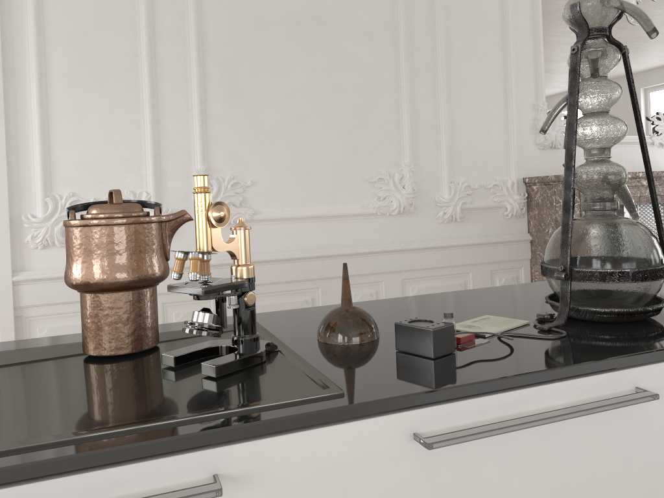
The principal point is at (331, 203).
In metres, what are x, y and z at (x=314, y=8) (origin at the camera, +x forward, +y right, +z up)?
(3.78, -0.11, 1.28)

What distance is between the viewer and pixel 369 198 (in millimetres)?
3904

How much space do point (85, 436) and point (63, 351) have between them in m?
0.45

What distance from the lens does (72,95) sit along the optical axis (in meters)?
3.26

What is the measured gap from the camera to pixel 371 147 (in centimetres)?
391

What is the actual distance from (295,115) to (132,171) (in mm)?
1072

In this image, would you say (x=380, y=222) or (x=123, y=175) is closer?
(x=123, y=175)

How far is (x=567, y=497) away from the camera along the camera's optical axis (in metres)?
0.79

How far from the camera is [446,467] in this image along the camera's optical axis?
0.73 m

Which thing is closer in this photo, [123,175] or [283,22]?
[123,175]

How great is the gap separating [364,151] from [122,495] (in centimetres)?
340

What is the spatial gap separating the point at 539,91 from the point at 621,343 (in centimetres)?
384

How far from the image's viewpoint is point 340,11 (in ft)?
12.6

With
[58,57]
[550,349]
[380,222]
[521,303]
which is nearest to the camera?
[550,349]

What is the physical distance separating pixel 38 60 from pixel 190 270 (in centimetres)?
288

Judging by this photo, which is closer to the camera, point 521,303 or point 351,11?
point 521,303

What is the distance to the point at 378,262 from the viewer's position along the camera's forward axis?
3.89 metres

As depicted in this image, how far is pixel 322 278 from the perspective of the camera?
376cm

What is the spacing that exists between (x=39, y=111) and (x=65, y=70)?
0.91 ft

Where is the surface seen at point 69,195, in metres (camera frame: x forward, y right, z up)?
(3.23, -1.48, 0.04)

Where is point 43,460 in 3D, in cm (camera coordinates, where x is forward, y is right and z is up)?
(57, -29, -25)

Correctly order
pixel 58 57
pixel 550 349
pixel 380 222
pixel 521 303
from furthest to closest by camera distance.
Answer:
pixel 380 222 → pixel 58 57 → pixel 521 303 → pixel 550 349

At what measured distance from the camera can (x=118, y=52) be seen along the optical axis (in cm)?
335
